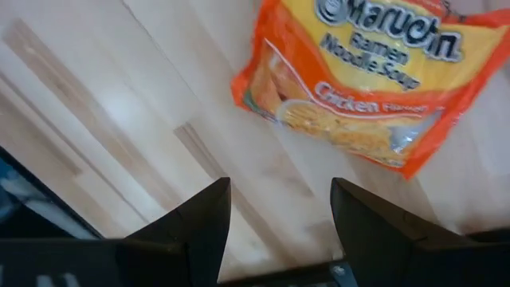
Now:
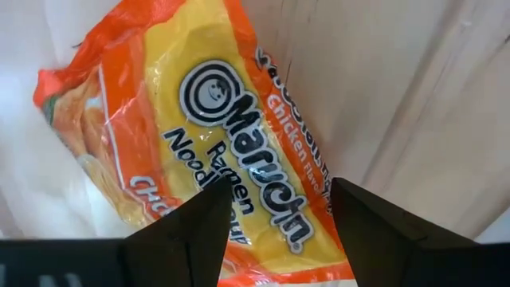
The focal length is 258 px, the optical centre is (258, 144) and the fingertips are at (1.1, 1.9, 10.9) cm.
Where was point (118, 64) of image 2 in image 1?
[270, 21]
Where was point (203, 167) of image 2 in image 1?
[353, 54]
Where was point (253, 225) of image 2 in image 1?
[414, 65]
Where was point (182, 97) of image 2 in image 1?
[318, 12]
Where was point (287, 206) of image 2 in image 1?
[427, 33]
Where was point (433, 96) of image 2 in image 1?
out of view
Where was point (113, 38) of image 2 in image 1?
[265, 22]
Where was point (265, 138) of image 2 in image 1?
[380, 5]
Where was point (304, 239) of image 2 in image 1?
[457, 46]
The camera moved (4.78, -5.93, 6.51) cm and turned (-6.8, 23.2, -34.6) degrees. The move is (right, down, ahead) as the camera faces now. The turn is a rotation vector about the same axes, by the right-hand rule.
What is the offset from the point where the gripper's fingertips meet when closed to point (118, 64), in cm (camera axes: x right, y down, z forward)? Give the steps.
In image 1: (270, 21)
Lens distortion: small
Corrected for the turn = (270, 21) rotated by (6.8, -23.2, 34.6) degrees = (251, -19)
Disparity in x = 251 - 118 = 133 px
Pixels from centre = 251 - 258 = -7 px
Depth = (focal length * move right - pixels from centre * move ahead) / disparity = (258 * 4.78 - (-7) * 6.51) / 133 = (1233.24 - (-45.57)) / 133 = 1278.81 / 133 = 9.6 cm
Right of the camera = (x - centre x) * depth / focal length = (118 - 258) * 9.6 / 258 = -5.2 cm
Down from the camera = (y - centre y) * depth / focal length = (64 - 144) * 9.6 / 258 = -3.0 cm
Offset = (right, down, depth) - fingertips = (-5.2, -3.0, 9.6) - (1.1, 1.9, 10.9) = (-6.3, -4.9, -1.3) cm
Between the fingers? no
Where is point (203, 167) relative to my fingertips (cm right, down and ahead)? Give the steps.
In image 1: (353, 54)
Lens distortion: small
Corrected for the turn = (353, 54) rotated by (6.8, -23.2, 34.6) degrees = (292, 67)
Disparity in y = 67 - 167 = -100 px
Pixels from centre = 67 - 144 = -77 px
Depth = (focal length * move down - pixels from centre * move ahead) / disparity = (258 * (-5.93) - (-77) * 6.51) / (-100) = (-1529.94 - (-501.27)) / (-100) = -1028.67 / (-100) = 10.3 cm
Right of the camera = (x - centre x) * depth / focal length = (203 - 258) * 10.3 / 258 = -2.2 cm
Down from the camera = (y - centre y) * depth / focal length = (167 - 144) * 10.3 / 258 = 0.9 cm
Offset = (right, down, depth) - fingertips = (-2.2, 0.9, 10.3) - (1.1, 1.9, 10.9) = (-3.3, -1.0, -0.6) cm
Between the fingers? maybe
